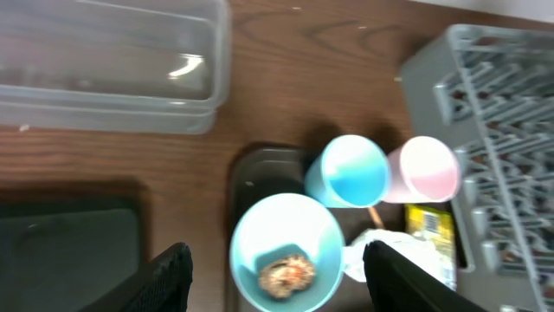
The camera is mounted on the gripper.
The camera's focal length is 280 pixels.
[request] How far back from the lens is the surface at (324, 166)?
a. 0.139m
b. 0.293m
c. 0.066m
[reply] b
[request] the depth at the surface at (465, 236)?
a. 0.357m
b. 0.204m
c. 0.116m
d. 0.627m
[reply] a
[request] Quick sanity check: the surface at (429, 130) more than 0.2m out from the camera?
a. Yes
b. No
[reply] a
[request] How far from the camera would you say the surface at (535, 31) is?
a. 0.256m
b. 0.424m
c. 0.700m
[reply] b
